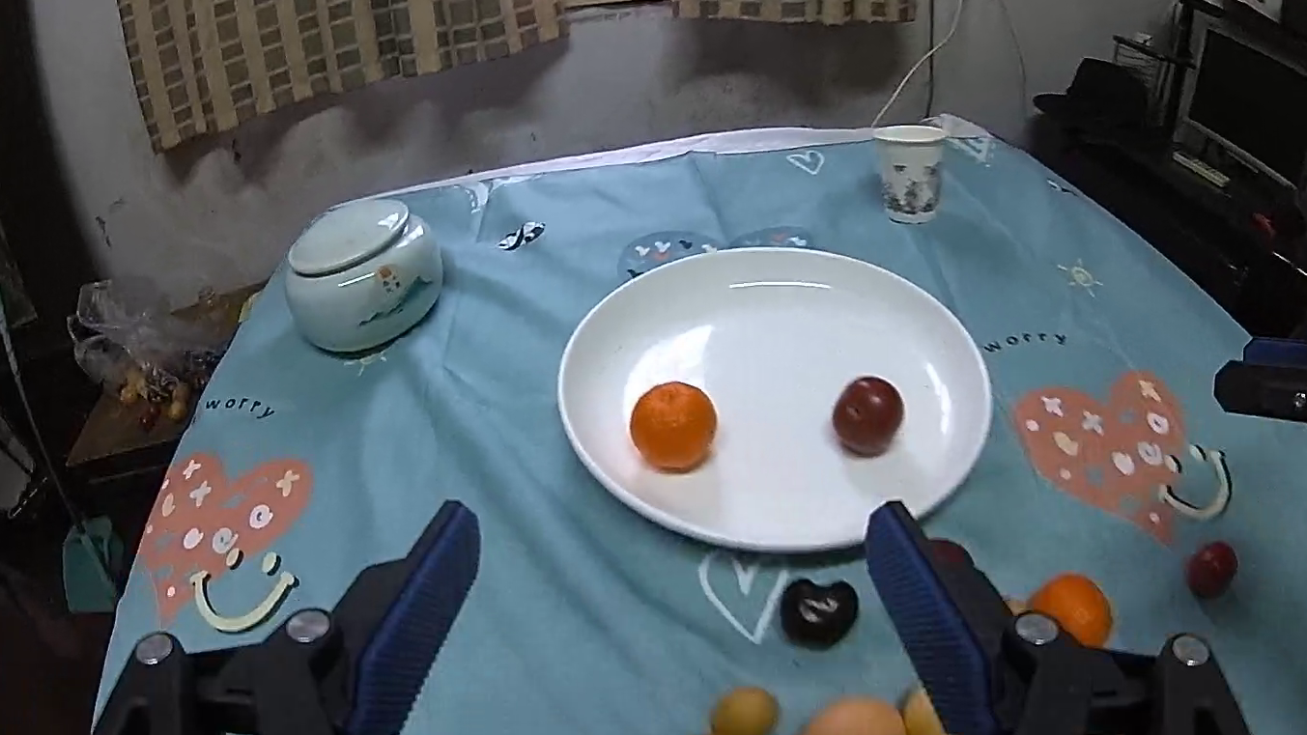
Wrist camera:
Query: Would the dark red fruit at 866,417 be in the half of this photo touching the neighbouring image if the neighbour went on the left?
Result: no
Query: If the left and right halves of the photo were swapped, would the dark red fruit at 866,417 end up in the left half?
Result: yes
